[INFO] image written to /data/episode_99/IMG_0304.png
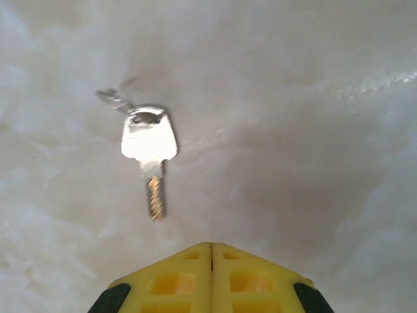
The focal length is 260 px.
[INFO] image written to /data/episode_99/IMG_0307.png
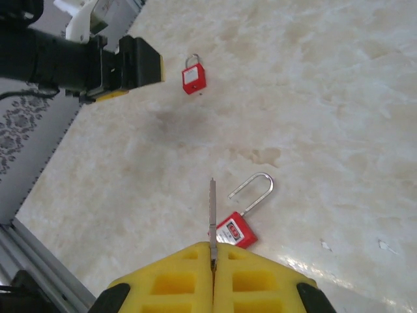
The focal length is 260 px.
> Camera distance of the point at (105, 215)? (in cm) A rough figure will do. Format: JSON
{"estimate_cm": 44}
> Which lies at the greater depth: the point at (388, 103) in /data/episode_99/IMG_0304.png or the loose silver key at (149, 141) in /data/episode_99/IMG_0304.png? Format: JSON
{"estimate": "loose silver key at (149, 141) in /data/episode_99/IMG_0304.png"}
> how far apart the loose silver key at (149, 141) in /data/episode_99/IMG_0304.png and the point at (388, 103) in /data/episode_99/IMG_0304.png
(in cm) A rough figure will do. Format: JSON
{"estimate_cm": 9}
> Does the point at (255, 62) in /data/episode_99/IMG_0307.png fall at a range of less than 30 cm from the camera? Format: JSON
{"estimate": false}
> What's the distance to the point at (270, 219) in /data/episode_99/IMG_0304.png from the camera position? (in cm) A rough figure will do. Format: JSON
{"estimate_cm": 11}
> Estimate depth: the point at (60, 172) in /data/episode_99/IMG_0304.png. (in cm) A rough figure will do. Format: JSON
{"estimate_cm": 13}
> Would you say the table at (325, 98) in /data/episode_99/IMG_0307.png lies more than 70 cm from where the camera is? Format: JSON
{"estimate": false}
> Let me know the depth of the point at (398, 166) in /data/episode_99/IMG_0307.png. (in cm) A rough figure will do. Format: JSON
{"estimate_cm": 26}
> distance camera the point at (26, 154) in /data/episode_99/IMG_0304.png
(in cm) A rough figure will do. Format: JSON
{"estimate_cm": 13}
